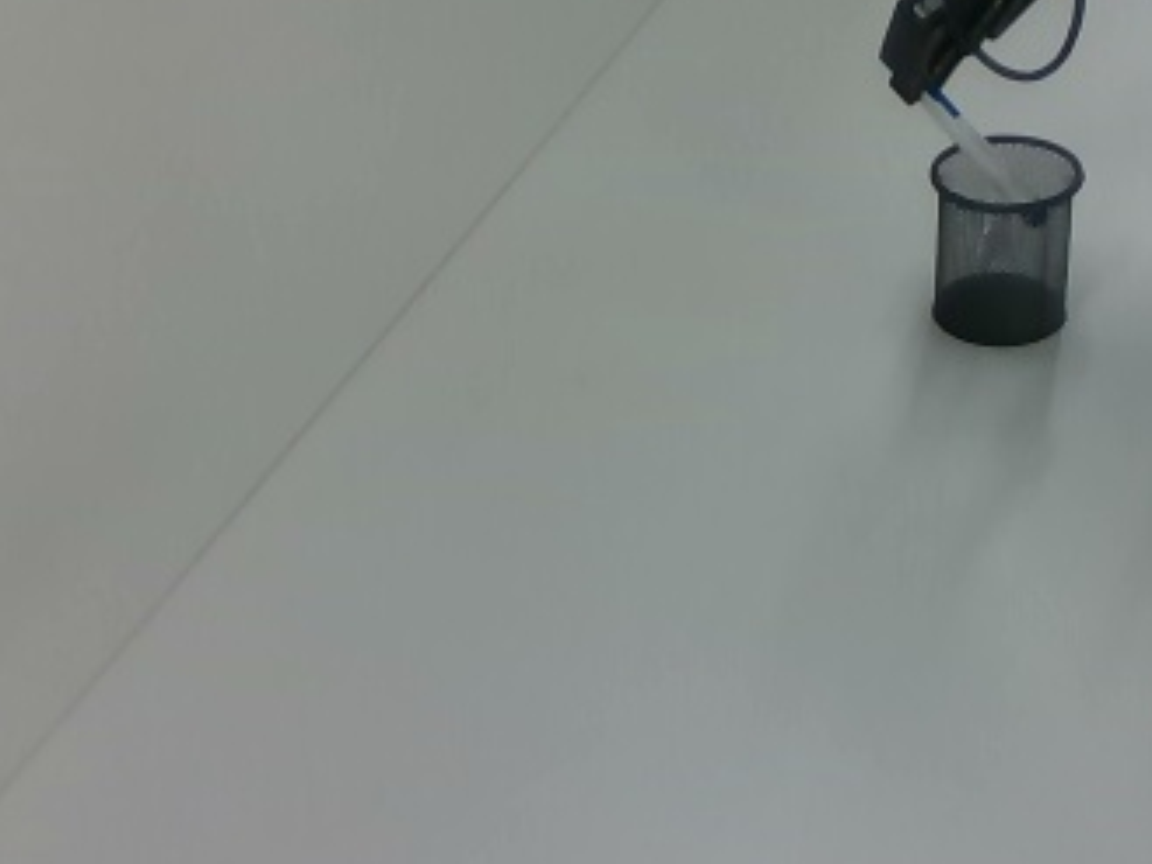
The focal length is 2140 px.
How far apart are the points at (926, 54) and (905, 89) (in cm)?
5.5
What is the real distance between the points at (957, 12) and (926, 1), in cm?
3.0
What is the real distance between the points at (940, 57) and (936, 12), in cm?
5.2
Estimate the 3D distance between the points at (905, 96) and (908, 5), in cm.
9.5
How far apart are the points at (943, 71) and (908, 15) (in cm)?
9.8
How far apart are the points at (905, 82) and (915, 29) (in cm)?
7.1
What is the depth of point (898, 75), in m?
1.28
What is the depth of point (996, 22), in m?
1.25
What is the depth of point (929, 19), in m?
1.19
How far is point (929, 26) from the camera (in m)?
1.19
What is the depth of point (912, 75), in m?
1.27
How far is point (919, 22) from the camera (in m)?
1.20
